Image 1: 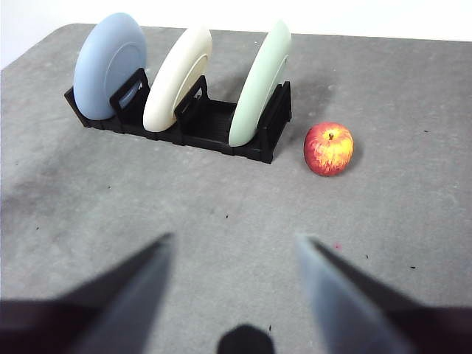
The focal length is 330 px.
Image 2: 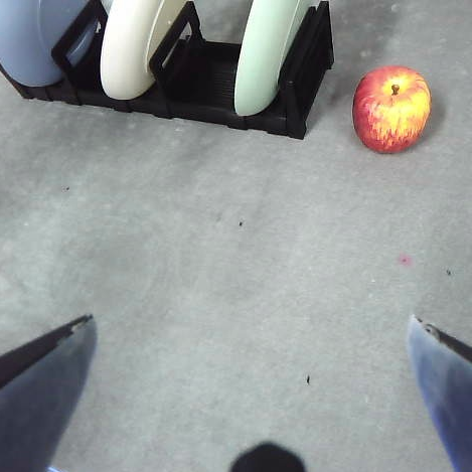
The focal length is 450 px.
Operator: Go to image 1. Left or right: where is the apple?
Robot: right
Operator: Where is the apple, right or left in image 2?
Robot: right
